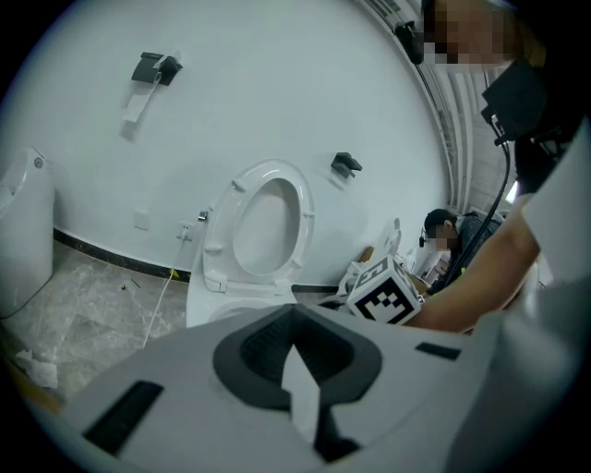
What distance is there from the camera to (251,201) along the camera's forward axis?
0.43 meters

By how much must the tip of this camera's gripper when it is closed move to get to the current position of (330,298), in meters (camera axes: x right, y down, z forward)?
(0.058, 0.063, 0.132)

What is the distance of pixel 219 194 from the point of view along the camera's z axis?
2.078 feet

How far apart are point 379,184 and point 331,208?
54.0 centimetres

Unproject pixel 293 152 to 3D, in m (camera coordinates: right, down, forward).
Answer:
(-0.006, -0.454, 0.690)

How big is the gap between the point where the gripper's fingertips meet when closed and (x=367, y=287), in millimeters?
78

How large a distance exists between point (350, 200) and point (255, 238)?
2.721 ft

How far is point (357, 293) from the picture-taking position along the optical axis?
0.15 m

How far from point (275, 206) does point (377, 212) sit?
1.14m

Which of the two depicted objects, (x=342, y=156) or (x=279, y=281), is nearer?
(x=279, y=281)

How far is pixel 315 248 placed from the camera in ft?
3.53

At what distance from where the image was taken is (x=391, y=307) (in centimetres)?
12.5

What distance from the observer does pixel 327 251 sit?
1.15m

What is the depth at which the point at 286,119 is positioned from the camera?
0.59 meters

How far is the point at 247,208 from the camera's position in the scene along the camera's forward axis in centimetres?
42.3

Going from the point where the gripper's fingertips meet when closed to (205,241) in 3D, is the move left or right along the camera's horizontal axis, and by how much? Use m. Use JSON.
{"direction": "left", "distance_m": 0.247}

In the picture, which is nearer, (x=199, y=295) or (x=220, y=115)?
(x=199, y=295)

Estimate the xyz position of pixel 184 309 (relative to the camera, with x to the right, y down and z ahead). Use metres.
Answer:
(-0.609, 0.403, 0.601)

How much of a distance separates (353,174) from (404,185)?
36.82 inches

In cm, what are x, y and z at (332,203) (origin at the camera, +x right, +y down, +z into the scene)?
(27.2, -23.1, 95.0)

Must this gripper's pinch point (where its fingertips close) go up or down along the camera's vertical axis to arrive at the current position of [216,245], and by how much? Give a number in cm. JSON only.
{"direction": "up", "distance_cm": 2.9}

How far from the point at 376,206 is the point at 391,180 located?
0.31 metres

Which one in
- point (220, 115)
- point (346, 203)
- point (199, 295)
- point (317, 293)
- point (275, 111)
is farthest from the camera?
point (317, 293)

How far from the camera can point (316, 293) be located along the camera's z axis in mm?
1323

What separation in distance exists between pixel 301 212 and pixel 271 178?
152 millimetres

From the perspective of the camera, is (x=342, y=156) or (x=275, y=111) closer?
(x=275, y=111)

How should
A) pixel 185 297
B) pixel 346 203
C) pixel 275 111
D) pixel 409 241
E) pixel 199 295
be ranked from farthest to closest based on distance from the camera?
pixel 409 241
pixel 346 203
pixel 185 297
pixel 275 111
pixel 199 295
